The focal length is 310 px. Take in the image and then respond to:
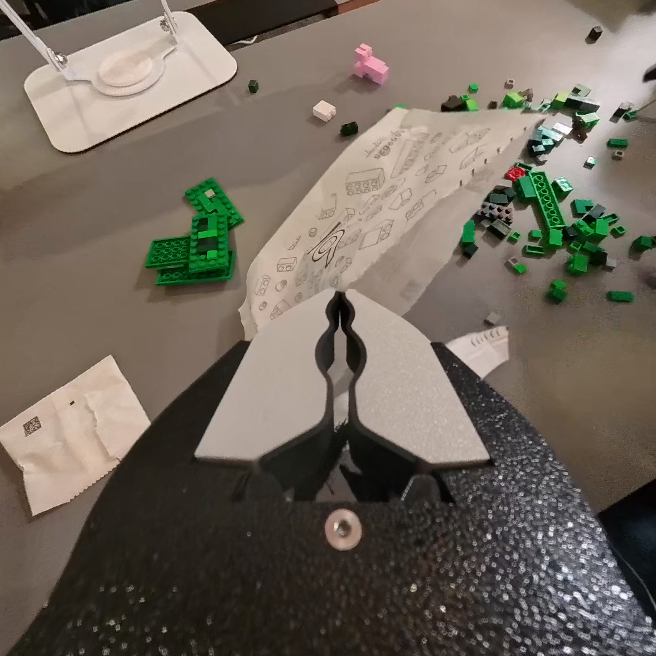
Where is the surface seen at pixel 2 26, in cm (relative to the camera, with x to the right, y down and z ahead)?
(-149.3, -139.4, 142.2)

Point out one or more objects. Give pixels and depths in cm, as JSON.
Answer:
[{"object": "grey table", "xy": [91, 305], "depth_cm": 27.9}, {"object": "pink pig", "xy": [370, 67], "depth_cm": 32.9}, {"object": "printed paper bag", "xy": [390, 209], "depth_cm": 14.9}, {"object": "partly built green plate assembly", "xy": [198, 237], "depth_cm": 27.4}]

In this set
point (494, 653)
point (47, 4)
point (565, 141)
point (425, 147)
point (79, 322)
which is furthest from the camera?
point (47, 4)

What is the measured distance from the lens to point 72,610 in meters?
0.05

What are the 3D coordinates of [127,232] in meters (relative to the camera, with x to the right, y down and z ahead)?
(-0.191, -0.092, 0.301)

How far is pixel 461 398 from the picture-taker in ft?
0.25

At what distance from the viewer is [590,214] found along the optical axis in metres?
0.26

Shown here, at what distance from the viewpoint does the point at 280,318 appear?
107mm

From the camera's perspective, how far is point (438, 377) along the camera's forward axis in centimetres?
8.3

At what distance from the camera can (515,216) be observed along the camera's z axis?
27.5 cm

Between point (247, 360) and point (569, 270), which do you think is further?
point (569, 270)

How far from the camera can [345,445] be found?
227mm

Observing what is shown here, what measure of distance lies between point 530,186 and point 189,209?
326mm

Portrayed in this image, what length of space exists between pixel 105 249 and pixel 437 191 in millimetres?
306

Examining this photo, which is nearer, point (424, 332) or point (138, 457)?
point (138, 457)

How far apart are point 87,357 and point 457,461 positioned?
0.986ft

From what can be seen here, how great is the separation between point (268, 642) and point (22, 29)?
53.9 cm

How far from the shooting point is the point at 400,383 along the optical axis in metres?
0.08
